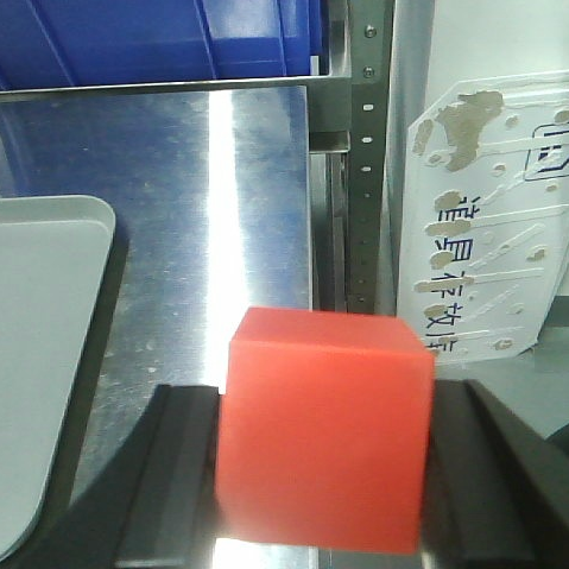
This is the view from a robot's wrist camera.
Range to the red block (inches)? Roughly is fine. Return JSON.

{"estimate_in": 4}

